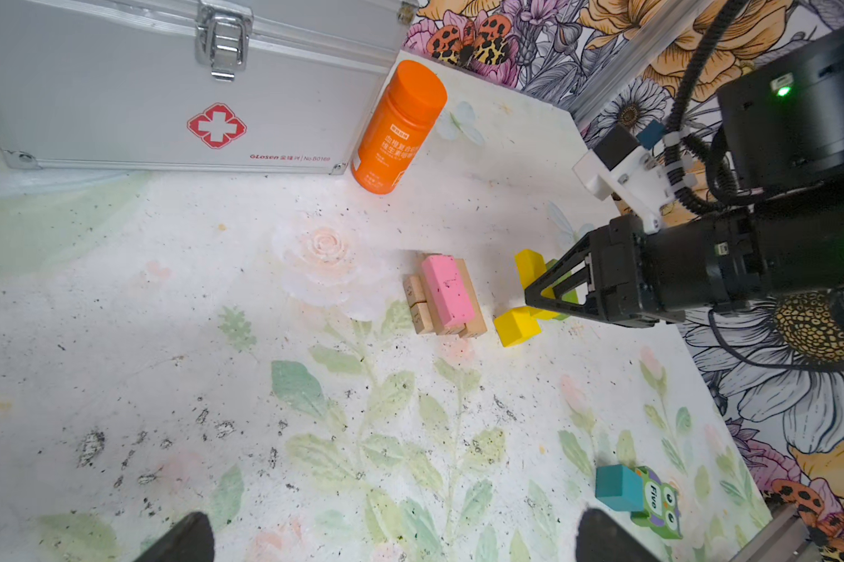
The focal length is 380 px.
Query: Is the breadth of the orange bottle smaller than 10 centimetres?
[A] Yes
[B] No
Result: [A]
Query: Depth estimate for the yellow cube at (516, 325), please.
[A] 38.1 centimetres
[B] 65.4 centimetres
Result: [A]
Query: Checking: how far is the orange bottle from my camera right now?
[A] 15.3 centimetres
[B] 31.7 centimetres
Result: [B]
